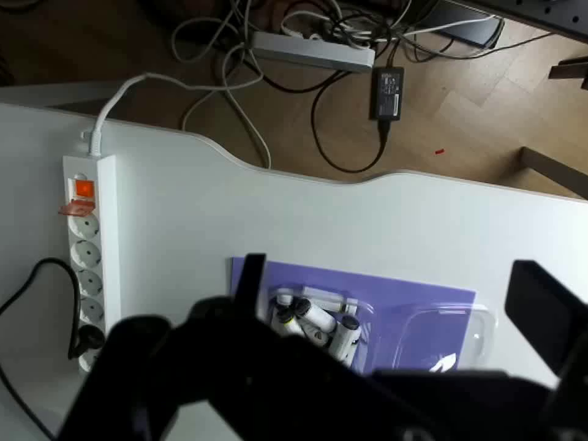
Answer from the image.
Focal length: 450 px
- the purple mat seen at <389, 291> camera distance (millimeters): 594
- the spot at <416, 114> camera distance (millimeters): 1236
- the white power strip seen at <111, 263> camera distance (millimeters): 608
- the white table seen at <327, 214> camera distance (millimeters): 572
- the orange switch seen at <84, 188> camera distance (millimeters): 564
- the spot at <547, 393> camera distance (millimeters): 88
